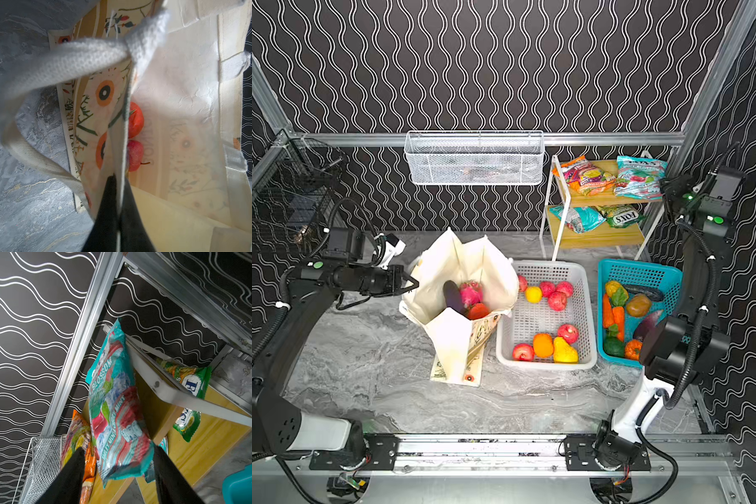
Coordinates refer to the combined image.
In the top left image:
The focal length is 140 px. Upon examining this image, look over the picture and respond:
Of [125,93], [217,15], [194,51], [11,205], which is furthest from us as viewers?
[11,205]

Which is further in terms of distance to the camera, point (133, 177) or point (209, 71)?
point (133, 177)

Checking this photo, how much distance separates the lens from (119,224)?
0.070 metres

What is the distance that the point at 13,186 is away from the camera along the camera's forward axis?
0.247 m

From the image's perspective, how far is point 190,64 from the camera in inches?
8.54

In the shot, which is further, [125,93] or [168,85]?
[168,85]

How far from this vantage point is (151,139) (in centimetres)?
32.3

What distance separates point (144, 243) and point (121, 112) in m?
0.054

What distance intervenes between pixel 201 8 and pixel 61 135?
29.0cm

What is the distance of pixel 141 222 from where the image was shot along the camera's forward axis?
0.068m

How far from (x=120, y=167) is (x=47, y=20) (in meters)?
0.331

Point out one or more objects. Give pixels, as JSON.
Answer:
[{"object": "woven white strap handle", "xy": [63, 63]}]

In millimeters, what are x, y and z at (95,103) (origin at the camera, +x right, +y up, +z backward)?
(-31, 21, -140)

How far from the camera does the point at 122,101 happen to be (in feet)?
0.234

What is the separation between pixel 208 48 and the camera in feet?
0.610

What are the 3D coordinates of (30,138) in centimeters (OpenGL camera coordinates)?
(-17.9, -2.0, -25.9)

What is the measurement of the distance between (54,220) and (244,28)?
420 mm

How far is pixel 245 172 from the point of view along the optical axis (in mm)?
219
